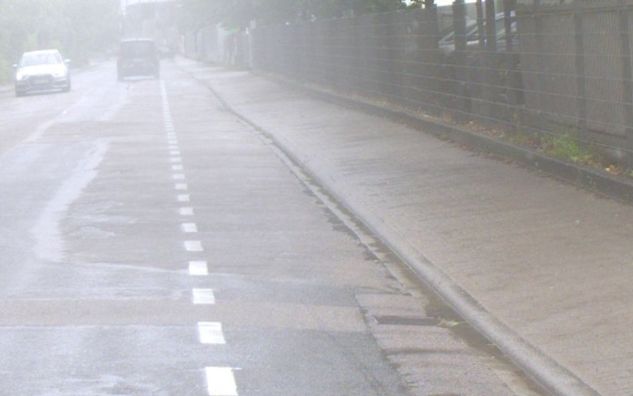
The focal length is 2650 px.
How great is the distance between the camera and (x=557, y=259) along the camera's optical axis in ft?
59.8

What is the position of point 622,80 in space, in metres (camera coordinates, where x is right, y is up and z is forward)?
(2.76, 1.05, 24.00)

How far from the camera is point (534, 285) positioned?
17189mm

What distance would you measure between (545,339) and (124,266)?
4855mm

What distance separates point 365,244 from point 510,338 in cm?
655

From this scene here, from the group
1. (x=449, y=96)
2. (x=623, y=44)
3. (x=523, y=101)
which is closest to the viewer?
(x=623, y=44)

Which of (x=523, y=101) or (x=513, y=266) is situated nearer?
(x=513, y=266)

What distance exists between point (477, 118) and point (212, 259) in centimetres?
1658

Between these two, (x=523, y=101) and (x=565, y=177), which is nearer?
(x=565, y=177)

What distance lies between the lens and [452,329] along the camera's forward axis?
15.3m

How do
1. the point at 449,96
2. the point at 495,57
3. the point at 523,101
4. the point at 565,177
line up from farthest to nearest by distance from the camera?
1. the point at 449,96
2. the point at 495,57
3. the point at 523,101
4. the point at 565,177

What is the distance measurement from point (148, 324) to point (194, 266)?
153 inches

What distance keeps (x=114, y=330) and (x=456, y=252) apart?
18.1ft

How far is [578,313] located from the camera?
50.0 ft

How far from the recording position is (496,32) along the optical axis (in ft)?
109

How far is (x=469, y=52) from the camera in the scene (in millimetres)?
36610

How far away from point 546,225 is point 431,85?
2100 cm

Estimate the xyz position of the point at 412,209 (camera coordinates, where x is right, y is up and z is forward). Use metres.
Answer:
(0.88, -0.11, 24.29)

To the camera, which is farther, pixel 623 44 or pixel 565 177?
pixel 565 177

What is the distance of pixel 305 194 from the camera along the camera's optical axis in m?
27.9

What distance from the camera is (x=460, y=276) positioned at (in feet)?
59.1

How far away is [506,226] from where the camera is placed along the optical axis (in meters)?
21.5

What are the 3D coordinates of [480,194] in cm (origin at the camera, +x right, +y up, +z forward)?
(157, 4, 2544)
